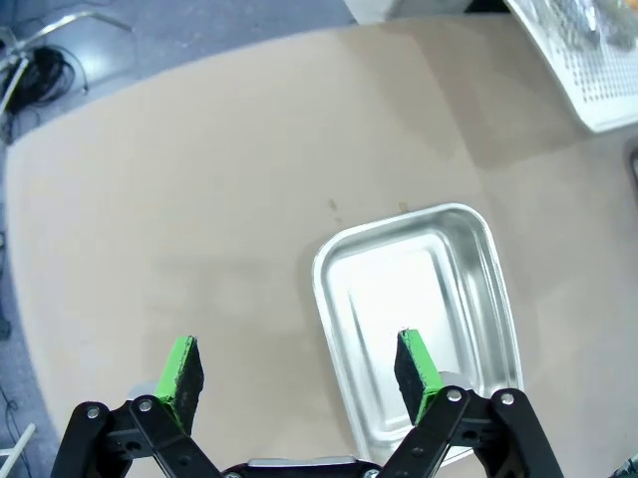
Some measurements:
Prompt: What's the range from the camera to the spot at pixel (157, 22) (mm)? Format: JSON
Response: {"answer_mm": 1241}

Prompt: depth from camera for the spot at pixel (550, 277)
Answer in mm. Format: JSON
Response: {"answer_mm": 292}

Prompt: What's the camera's distance to the spot at pixel (65, 254) (mm)? Format: JSON
Response: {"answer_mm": 275}

Prompt: Give me the depth of the spot at pixel (312, 272). Answer in mm. Format: JSON
Response: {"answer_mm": 284}

Prompt: Estimate depth: the spot at pixel (365, 388). Answer in mm. Format: JSON
Response: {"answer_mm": 274}

Prompt: What's the length of the vector from the spot at pixel (157, 22) to the spot at pixel (550, 277) (mm)? Format: JSON
Response: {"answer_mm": 1642}

Prompt: Guess how far the spot at pixel (152, 257) is from the lens. Answer in mm. Format: JSON
Response: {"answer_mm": 279}

Prompt: please estimate depth for the spot at pixel (118, 379)
Answer in mm. Format: JSON
Response: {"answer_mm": 266}

